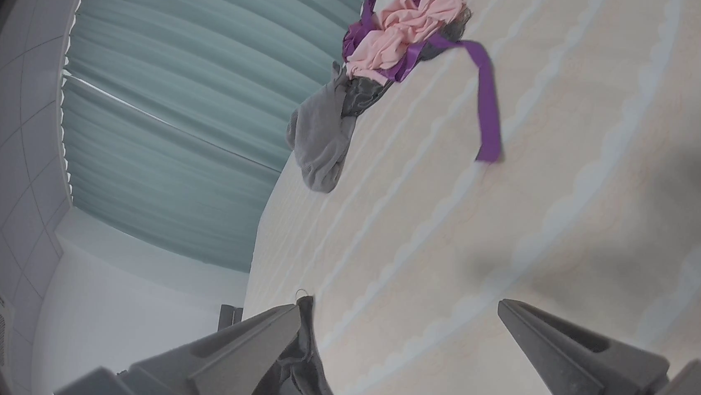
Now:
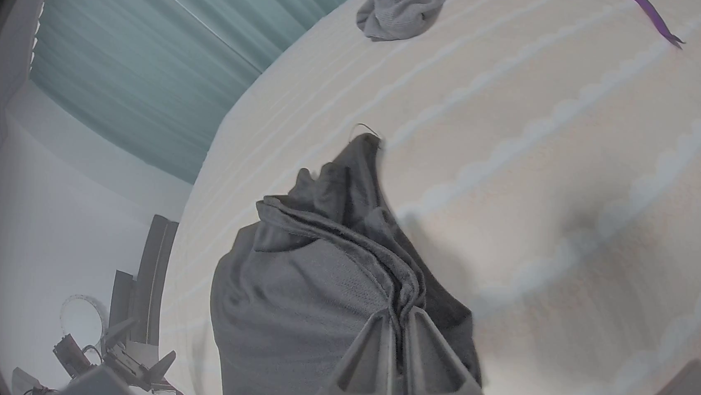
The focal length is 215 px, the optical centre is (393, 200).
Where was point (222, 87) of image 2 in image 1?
[251, 192]
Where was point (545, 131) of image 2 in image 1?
[360, 308]
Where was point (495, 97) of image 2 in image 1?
[348, 274]
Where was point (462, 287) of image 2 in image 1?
[333, 387]
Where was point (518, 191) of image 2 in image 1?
[348, 345]
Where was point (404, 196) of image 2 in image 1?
[320, 336]
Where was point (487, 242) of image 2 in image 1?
[339, 369]
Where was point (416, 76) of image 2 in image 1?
[326, 242]
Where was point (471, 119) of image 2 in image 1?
[339, 291]
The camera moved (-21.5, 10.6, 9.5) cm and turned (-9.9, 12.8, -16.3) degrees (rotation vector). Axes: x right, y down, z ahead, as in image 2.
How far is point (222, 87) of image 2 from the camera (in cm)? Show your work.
Match in image 1: (251, 192)
Lens distortion: too large to triangulate
Depth ≈ 122.0 cm
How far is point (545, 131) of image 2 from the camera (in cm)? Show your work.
Match in image 1: (360, 308)
Lens distortion: too large to triangulate
Depth ≈ 12.4 cm
